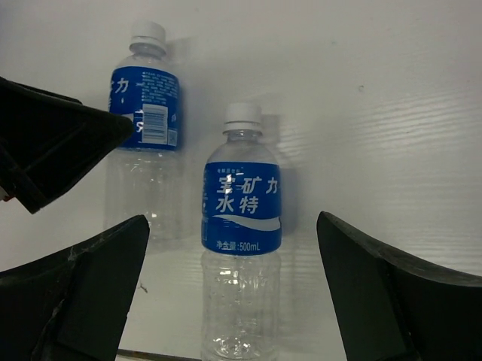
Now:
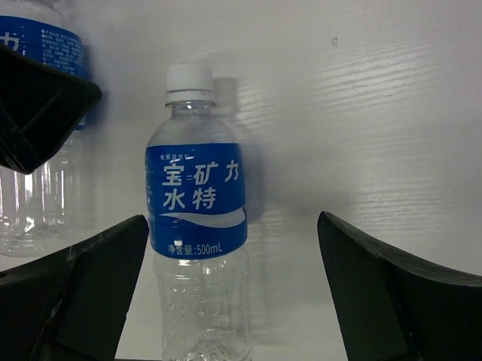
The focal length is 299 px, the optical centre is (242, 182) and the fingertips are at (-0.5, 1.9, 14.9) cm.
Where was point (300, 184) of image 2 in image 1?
[328, 205]
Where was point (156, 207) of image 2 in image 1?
[209, 210]
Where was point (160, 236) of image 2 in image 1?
[211, 234]
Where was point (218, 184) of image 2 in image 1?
[260, 195]
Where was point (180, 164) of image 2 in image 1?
[232, 176]
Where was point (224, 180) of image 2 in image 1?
[265, 192]
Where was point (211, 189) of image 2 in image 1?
[254, 198]
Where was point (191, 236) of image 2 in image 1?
[236, 235]
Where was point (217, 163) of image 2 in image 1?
[261, 178]
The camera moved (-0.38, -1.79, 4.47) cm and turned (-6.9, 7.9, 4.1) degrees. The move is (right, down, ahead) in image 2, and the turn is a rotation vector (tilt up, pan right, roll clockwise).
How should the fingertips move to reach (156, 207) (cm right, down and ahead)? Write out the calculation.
Match in image 1: (209, 210)
Lens distortion: small
Without the rotation = (209, 210) rotated by (6.9, -7.9, -4.1) degrees = (167, 178)
Disparity in y = 178 - 207 = -29 px
Pixels from centre = 178 - 182 = -4 px
Depth = (focal length × move down - pixels from centre × move ahead) / disparity = (299 × (-1.79) - (-4) × 4.47) / (-29) = (-535.21 - (-17.88)) / (-29) = -517.33 / (-29) = 17.8 cm
Right of the camera = (x - centre x) × depth / focal length = (156 - 242) × 17.8 / 299 = -5.1 cm
Down from the camera = (y - centre y) × depth / focal length = (207 - 182) × 17.8 / 299 = 1.5 cm
From the fingertips = (right, down, depth) - fingertips = (-5.1, 1.5, 17.8) - (-0.5, 1.9, 14.9) = (-4.6, -0.4, 2.9) cm
Between the fingers? no
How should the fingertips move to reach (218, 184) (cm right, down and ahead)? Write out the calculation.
Match in image 1: (260, 195)
Lens distortion: small
Without the rotation = (260, 195) rotated by (6.9, -7.9, -4.1) degrees = (218, 159)
Disparity in y = 159 - 184 = -25 px
Pixels from centre = 159 - 182 = -23 px
Depth = (focal length × move down - pixels from centre × move ahead) / disparity = (299 × (-1.79) - (-23) × 4.47) / (-25) = (-535.21 - (-102.81)) / (-25) = -432.4 / (-25) = 17.3 cm
Right of the camera = (x - centre x) × depth / focal length = (218 - 242) × 17.3 / 299 = -1.4 cm
Down from the camera = (y - centre y) × depth / focal length = (184 - 182) × 17.3 / 299 = 0.1 cm
From the fingertips = (right, down, depth) - fingertips = (-1.4, 0.1, 17.3) - (-0.5, 1.9, 14.9) = (-0.9, -1.8, 2.4) cm
Between the fingers? no
